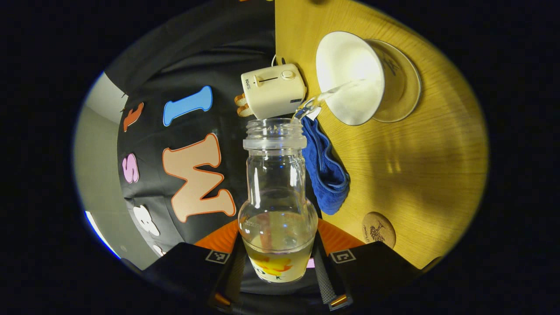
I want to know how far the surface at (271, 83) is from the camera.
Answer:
33.1 centimetres
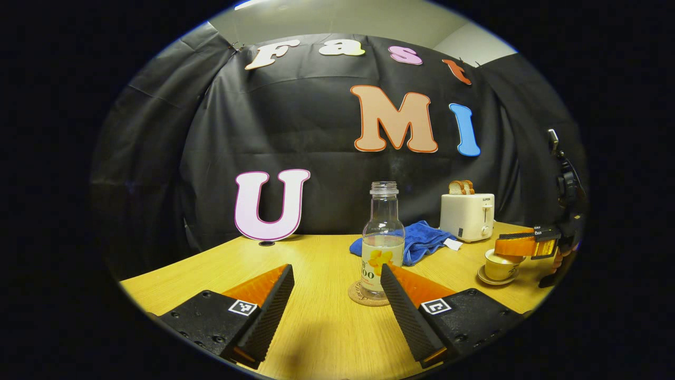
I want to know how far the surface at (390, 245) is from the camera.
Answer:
19.2 centimetres
